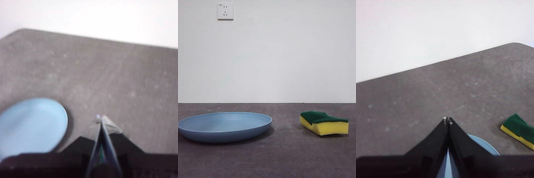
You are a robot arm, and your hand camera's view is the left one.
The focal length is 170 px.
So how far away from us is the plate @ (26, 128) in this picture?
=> Approx. 46.7cm
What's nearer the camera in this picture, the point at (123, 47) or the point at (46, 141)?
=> The point at (46, 141)
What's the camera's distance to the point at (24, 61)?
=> Approx. 74.2cm
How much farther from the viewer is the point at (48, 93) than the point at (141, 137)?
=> Approx. 15.8cm
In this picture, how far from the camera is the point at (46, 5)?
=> Approx. 85.4cm
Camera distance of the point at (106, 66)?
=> Approx. 65.1cm
